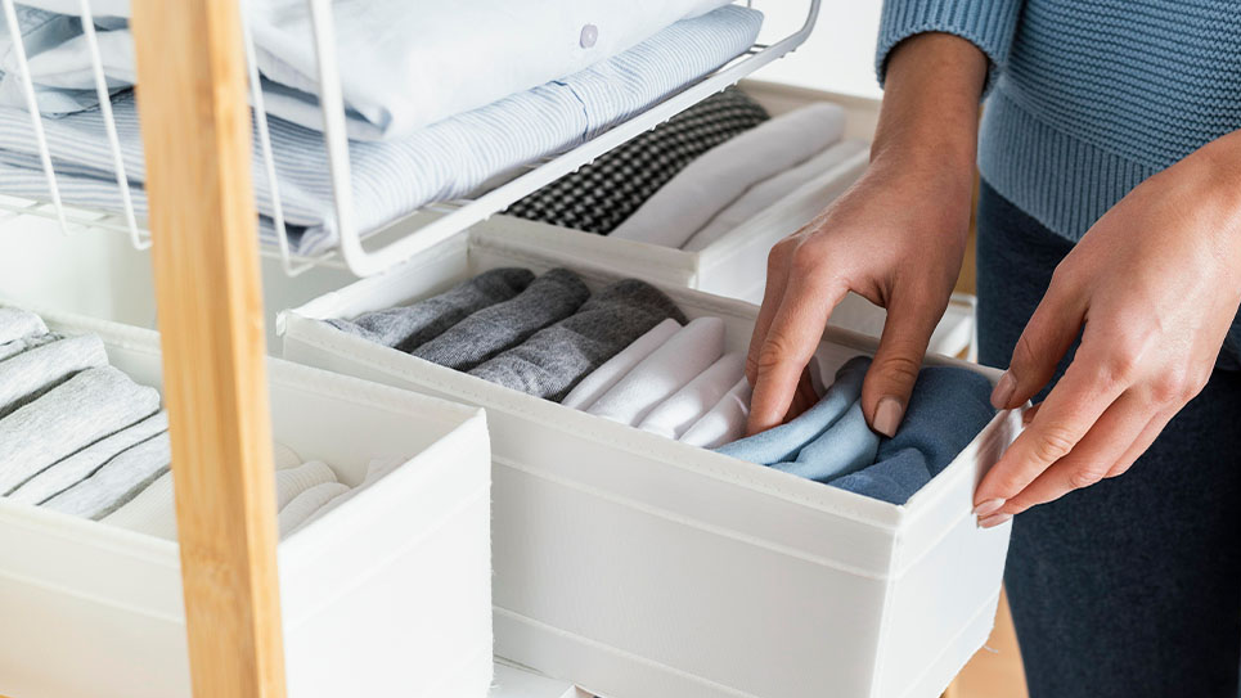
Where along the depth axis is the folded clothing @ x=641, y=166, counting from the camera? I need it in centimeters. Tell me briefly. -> 125.0 centimeters or so.
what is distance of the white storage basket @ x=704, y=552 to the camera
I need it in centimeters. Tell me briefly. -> Around 85.0 centimeters.
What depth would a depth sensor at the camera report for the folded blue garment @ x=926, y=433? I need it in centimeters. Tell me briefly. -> Roughly 89.6 centimeters.
